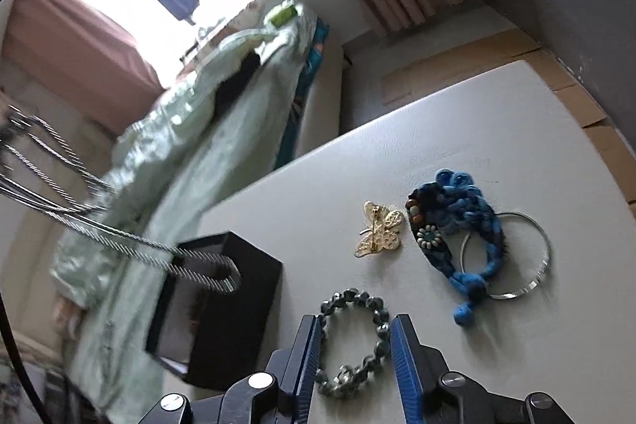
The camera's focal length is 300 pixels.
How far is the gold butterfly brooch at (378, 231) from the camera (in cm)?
20.5
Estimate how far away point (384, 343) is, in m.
0.159
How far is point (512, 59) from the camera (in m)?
0.788
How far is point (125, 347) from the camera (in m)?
0.405
